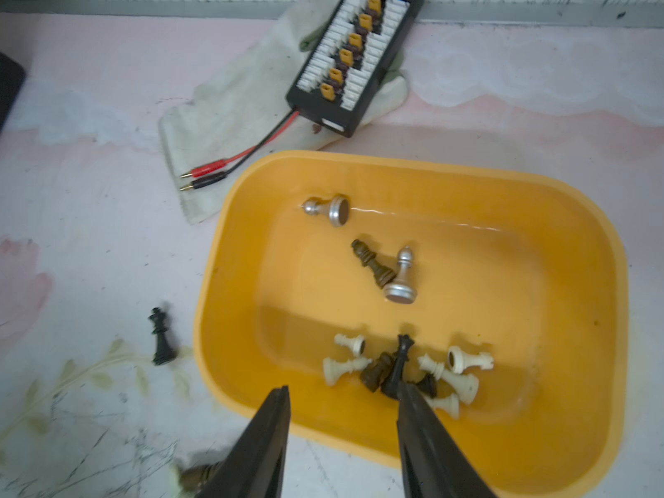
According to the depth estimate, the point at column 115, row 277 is 28.9 centimetres from the camera.
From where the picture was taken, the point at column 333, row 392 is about 20.9 centimetres away.
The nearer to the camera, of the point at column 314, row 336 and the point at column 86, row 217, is the point at column 314, row 336.
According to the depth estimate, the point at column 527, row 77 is 23.4 centimetres from the camera.
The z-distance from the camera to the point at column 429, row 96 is 24.9 centimetres.
